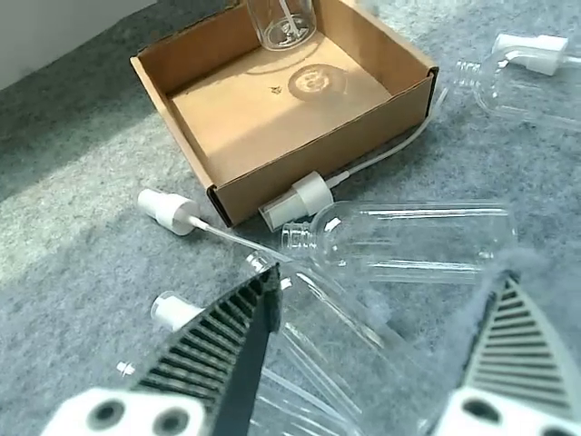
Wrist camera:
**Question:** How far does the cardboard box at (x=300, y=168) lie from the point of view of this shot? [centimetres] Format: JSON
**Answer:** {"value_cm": 24.3}

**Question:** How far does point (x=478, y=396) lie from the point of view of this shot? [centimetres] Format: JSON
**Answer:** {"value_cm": 7.3}

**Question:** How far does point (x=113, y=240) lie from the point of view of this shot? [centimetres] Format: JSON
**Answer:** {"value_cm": 26.8}

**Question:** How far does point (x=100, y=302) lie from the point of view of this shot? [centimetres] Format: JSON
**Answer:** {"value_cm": 24.6}

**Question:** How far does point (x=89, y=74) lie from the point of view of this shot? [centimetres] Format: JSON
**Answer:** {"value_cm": 37.2}

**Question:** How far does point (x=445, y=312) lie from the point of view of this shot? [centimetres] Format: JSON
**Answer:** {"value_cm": 20.8}

